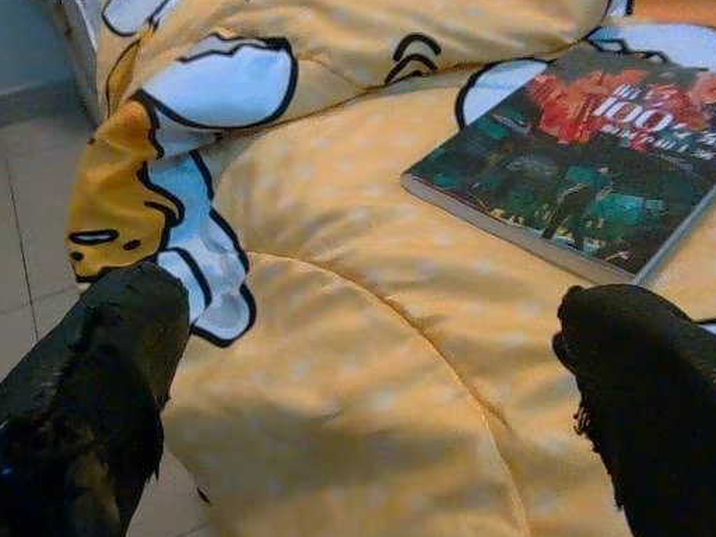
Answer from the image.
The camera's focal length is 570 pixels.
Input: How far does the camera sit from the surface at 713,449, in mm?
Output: around 69 mm
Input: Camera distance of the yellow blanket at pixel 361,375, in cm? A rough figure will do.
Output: around 28 cm
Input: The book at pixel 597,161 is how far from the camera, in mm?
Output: around 333 mm
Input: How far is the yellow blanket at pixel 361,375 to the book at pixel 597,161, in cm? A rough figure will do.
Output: around 19 cm
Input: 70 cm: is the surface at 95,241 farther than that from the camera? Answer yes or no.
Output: no
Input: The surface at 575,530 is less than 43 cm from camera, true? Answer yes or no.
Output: yes
